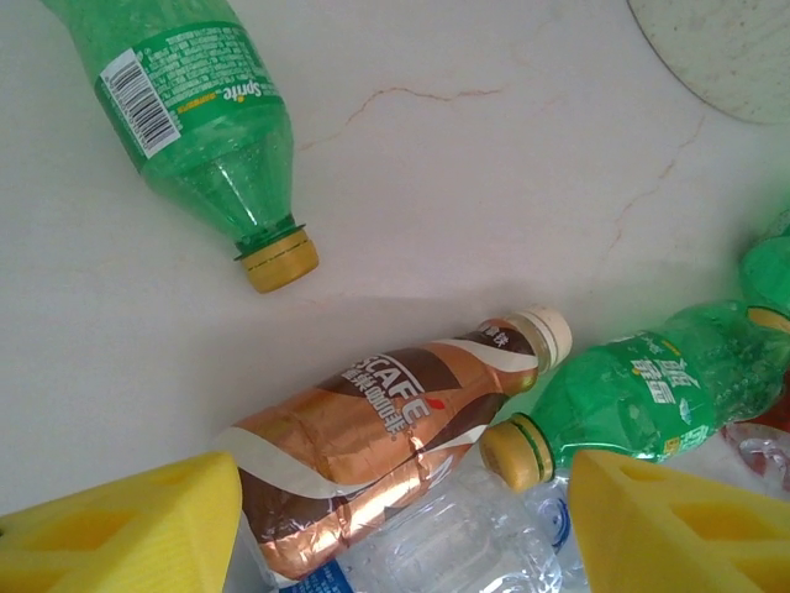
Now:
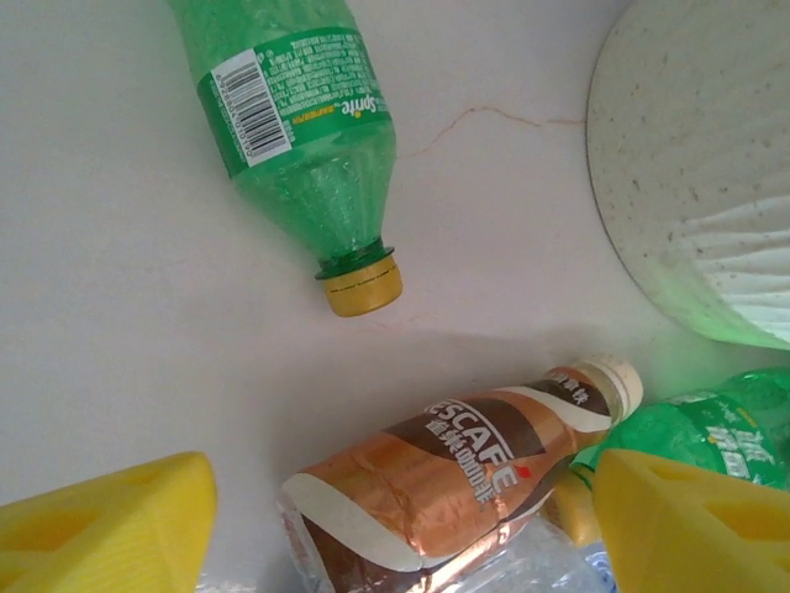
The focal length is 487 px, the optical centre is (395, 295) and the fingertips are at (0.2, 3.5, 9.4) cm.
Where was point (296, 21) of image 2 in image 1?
[170, 19]
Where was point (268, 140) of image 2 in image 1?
[159, 131]
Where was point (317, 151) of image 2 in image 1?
[205, 136]
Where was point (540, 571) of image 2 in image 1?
[475, 511]
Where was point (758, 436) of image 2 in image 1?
[682, 363]
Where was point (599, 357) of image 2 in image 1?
[528, 307]
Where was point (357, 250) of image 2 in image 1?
[267, 228]
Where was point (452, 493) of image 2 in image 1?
[361, 425]
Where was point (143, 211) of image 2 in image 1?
[67, 216]
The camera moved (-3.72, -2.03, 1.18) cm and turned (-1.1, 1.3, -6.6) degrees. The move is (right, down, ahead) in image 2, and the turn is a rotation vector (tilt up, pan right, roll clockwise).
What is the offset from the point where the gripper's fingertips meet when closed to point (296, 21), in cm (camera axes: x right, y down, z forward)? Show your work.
In image 1: (170, 19)
Lens distortion: small
Without the rotation = (170, 19) rotated by (1.1, -1.3, 6.6) degrees = (188, -22)
Parallax in x = 188 - 296 = -108 px
Pixels from centre = 188 - 395 = -207 px
Depth = (focal length × move right - pixels from centre × move ahead) / parallax = (487 × (-3.72) - (-207) × 1.18) / (-108) = (-1811.64 - (-244.26)) / (-108) = -1567.38 / (-108) = 14.5 cm
Right of the camera ≈ -3.0 cm
Down from the camera ≈ -8.3 cm
Offset = (right, down, depth) - fingertips = (-3.0, -8.3, 14.5) - (0.2, 3.5, 9.4) = (-3.2, -11.8, 5.1) cm
Between the fingers? no
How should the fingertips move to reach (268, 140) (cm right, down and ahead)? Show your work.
In image 1: (159, 131)
Lens distortion: small
Without the rotation = (159, 131) rotated by (1.1, -1.3, 6.6) degrees = (165, 91)
Parallax in x = 165 - 268 = -103 px
Pixels from centre = 165 - 395 = -230 px
Depth = (focal length × move right - pixels from centre × move ahead) / parallax = (487 × (-3.72) - (-230) × 1.18) / (-103) = (-1811.64 - (-271.4)) / (-103) = -1540.24 / (-103) = 15.0 cm
Right of the camera = (x - centre x) × depth / focal length = (268 - 395) × 15.0 / 487 = -3.9 cm
Down from the camera = (y - centre y) × depth / focal length = (140 - 295) × 15.0 / 487 = -4.8 cm
Offset = (right, down, depth) - fingertips = (-3.9, -4.8, 15.0) - (0.2, 3.5, 9.4) = (-4.1, -8.3, 5.6) cm
Between the fingers? no
